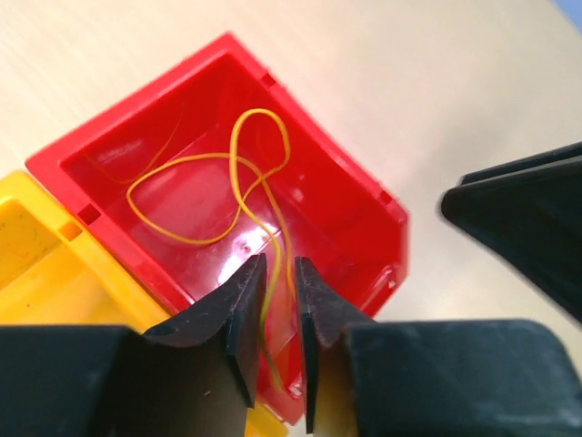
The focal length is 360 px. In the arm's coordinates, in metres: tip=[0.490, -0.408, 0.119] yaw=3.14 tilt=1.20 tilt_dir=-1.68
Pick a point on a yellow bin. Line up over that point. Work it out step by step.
Yellow bin: pixel (59, 278)
Spot straight below the gripper: (247, 288)
Gap right in the image ≈ -0.110 m
Gap up in the image ≈ 0.003 m
Image right, in the arm's axes = (cos(yaw), sin(yaw)) = (cos(3.14), sin(3.14)) = (-1.000, 0.002)
Image up, in the arm's axes = (-sin(yaw), cos(yaw)) = (-0.002, -1.000)
Move = gap right × image right + gap up × image up = -0.110 × (-1.000, 0.002) + 0.003 × (-0.002, -1.000) = (0.110, -0.003) m
Goal = tip + move = (0.490, -0.408) + (0.110, -0.003) = (0.600, -0.411) m
Distance to move = √(0.110² + (-0.003)²) = 0.110 m
Lined up before the move (within 0.02 m)? 0.110 ≥ 0.02, so no
